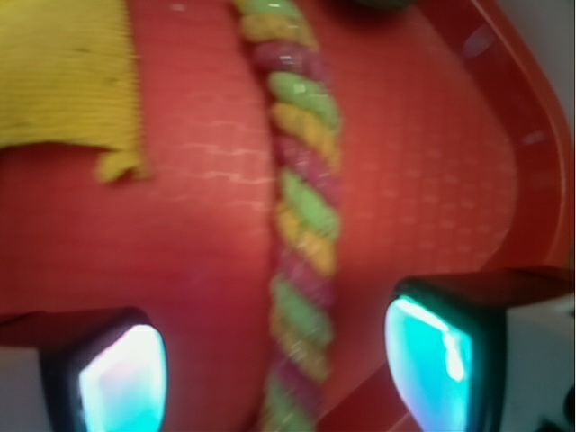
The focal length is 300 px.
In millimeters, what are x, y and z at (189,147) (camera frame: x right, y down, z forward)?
(-25, -22, 89)

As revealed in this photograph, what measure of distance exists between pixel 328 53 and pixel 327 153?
0.04 metres

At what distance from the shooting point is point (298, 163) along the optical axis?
0.260 ft

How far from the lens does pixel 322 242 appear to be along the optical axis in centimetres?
8.0

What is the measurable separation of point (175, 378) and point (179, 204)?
5.3 cm

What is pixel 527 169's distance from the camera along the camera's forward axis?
107mm

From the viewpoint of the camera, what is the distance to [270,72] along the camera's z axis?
85 mm

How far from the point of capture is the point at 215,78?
0.09 meters

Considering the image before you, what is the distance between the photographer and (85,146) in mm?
85

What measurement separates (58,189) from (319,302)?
0.267ft

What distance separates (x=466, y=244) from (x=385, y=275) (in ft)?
0.11

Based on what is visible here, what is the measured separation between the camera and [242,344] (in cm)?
9.1

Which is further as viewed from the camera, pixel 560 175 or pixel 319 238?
pixel 560 175

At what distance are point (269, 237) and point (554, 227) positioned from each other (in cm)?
10.6

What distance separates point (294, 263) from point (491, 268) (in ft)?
0.26

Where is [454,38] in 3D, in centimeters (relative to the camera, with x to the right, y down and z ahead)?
(6.6, -6.7, 10.1)

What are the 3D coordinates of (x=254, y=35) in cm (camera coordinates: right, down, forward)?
(-0.6, -5.4, 8.5)

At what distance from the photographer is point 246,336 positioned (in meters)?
0.09

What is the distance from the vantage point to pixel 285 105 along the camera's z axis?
8.2cm
